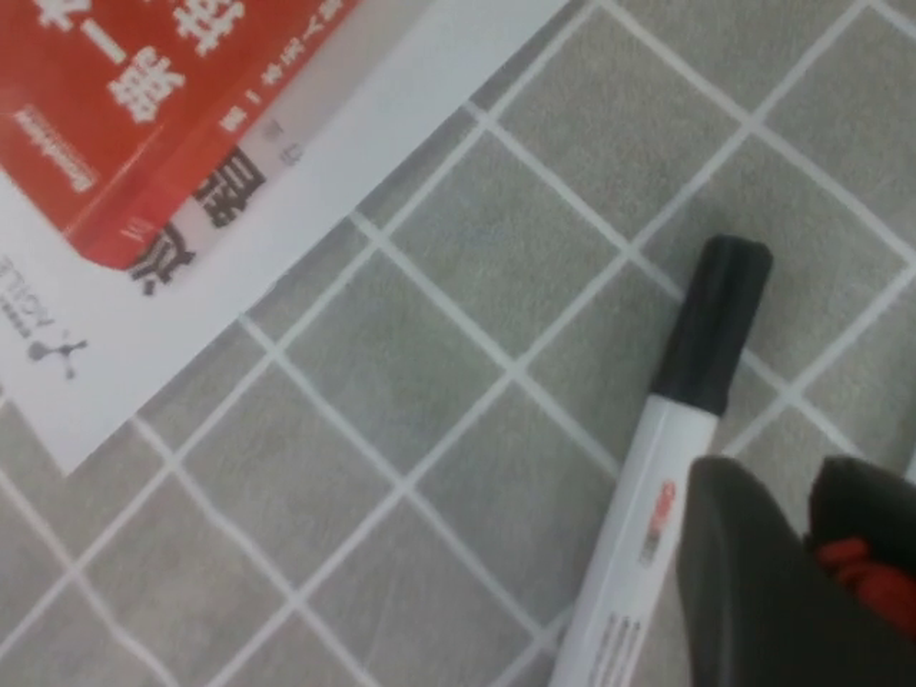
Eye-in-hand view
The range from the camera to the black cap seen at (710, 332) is 187mm.
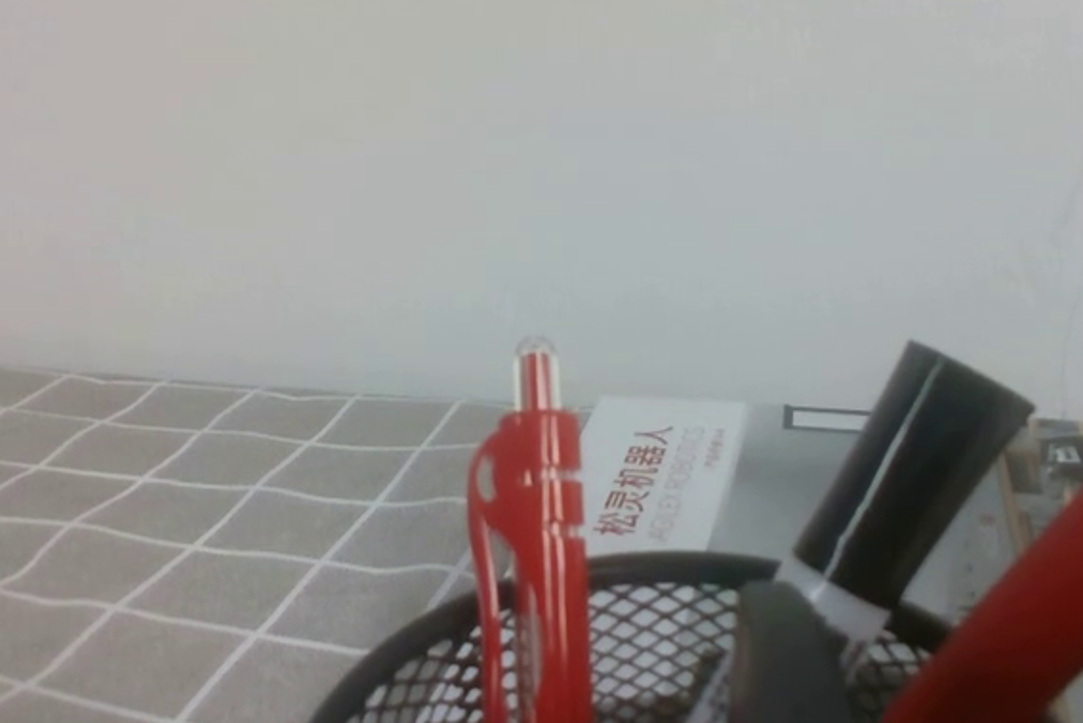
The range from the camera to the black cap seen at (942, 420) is 140mm.
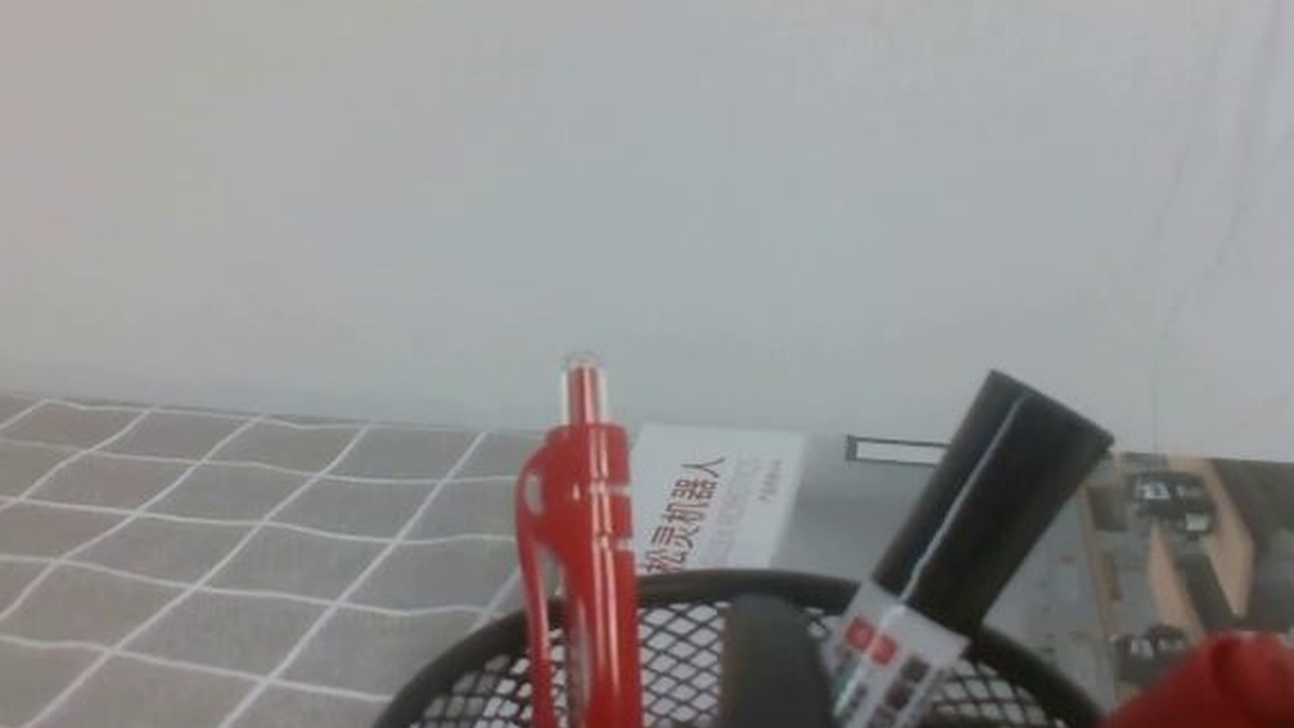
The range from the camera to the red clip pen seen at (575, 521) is 189mm.
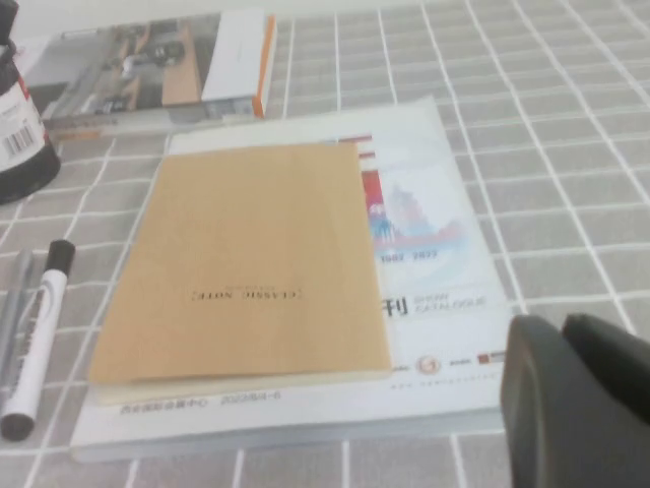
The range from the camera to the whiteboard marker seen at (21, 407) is 300mm.
